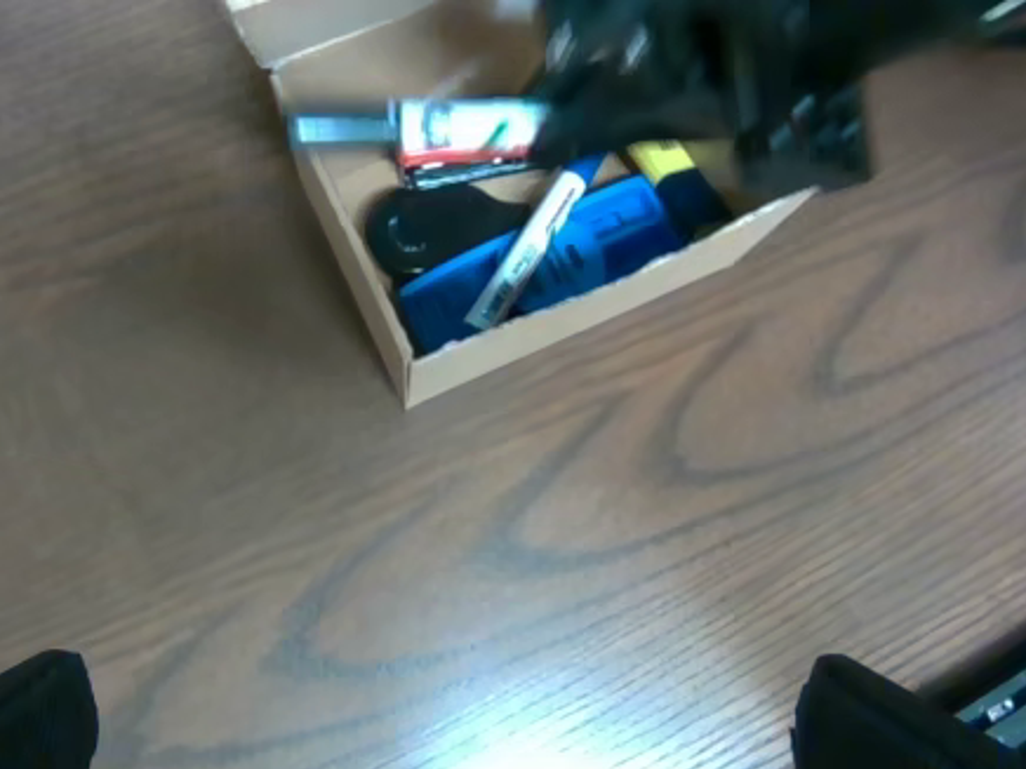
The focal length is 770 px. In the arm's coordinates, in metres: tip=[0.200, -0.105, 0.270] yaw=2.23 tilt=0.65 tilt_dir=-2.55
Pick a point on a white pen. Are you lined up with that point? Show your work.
White pen: pixel (504, 290)
Where the gripper would land, going straight down: (404, 607)
Offset right in the picture ≈ 0.044 m
Offset up in the picture ≈ 0.150 m
Picture right, in the arm's axes = (cos(yaw), sin(yaw)) = (cos(2.23), sin(2.23)) = (-0.612, 0.790)
Picture up, in the arm's axes = (-sin(yaw), cos(yaw)) = (-0.790, -0.612)
Move = offset right × picture right + offset up × picture up = 0.044 × (-0.612, 0.790) + 0.150 × (-0.790, -0.612) = (-0.145, -0.057) m
New position = tip + move = (0.200, -0.105) + (-0.145, -0.057) = (0.055, -0.162) m
Distance to move = √((-0.145)² + (-0.057)²) = 0.156 m
Lined up (within 0.02 m)? 0.156 ≥ 0.02, so no
